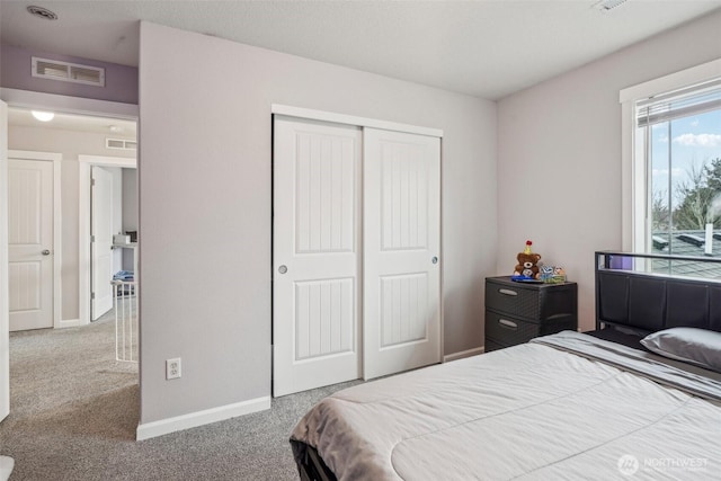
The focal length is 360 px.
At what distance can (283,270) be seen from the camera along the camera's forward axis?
264 centimetres

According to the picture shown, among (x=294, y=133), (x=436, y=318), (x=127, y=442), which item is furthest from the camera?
(x=436, y=318)

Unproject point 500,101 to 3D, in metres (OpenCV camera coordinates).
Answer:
(1.36, -1.34, 3.53)

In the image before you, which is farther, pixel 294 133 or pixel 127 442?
pixel 294 133

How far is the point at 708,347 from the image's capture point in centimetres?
161

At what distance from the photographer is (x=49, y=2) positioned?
1991 millimetres

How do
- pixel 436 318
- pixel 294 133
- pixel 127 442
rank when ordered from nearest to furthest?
pixel 127 442
pixel 294 133
pixel 436 318

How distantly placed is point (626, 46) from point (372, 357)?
2.90m

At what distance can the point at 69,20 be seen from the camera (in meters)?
2.15

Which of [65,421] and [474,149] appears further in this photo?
[474,149]

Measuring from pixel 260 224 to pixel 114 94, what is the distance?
4.95 feet

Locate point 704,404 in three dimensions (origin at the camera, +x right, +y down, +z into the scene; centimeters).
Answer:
(121, 58, 128)

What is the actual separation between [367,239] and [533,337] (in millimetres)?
1435

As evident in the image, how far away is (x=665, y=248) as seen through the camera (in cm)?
242

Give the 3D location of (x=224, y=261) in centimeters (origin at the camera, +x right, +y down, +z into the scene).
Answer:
(-89, 14, 240)

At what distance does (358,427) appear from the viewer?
1159 mm

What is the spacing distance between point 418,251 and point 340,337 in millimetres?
987

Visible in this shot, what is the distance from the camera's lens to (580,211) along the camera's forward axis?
2838 mm

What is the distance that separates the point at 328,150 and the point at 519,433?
7.32 ft

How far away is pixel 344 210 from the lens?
286cm

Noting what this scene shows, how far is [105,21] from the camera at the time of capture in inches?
85.3

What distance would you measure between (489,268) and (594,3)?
2213 mm

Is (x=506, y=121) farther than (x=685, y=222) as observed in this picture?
Yes
